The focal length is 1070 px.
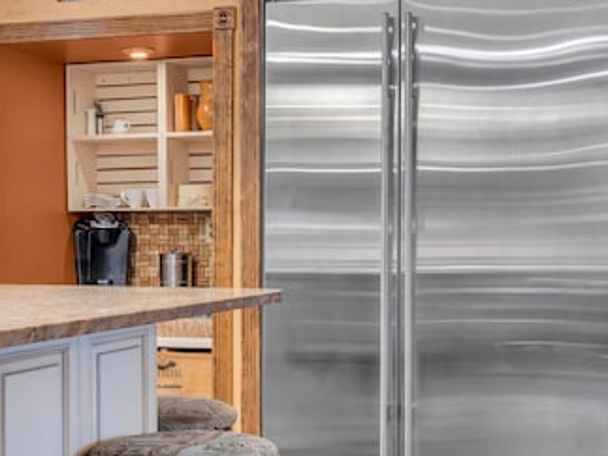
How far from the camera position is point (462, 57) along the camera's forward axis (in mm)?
3959

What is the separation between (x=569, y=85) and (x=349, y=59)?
2.72ft

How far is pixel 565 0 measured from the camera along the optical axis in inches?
152

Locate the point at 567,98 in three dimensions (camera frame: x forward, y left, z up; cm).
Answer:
(383, -94, 46)

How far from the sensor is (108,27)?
14.6ft

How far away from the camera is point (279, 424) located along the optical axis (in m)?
4.16

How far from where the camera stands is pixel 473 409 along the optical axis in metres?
3.90

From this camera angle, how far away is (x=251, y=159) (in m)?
4.23

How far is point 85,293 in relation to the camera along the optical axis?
9.37 feet

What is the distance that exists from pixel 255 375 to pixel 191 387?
48 cm

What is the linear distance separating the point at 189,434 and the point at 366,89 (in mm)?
1876

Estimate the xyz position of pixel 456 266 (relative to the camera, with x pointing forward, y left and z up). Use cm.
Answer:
(394, -56, -14)

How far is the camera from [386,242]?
4.00 m

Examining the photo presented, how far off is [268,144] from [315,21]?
1.66 feet

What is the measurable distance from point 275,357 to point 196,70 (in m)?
1.69

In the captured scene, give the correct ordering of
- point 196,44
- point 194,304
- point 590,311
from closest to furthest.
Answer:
1. point 194,304
2. point 590,311
3. point 196,44

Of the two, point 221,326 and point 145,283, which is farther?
point 145,283

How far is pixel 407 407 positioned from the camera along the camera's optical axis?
13.0 ft

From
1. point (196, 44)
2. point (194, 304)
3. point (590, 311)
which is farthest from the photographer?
point (196, 44)

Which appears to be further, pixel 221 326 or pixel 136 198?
pixel 136 198

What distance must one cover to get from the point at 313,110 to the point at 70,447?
6.50 feet

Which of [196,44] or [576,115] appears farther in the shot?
[196,44]

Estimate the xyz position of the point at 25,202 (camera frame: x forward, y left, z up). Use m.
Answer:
(4.86, 1.26, 0.11)
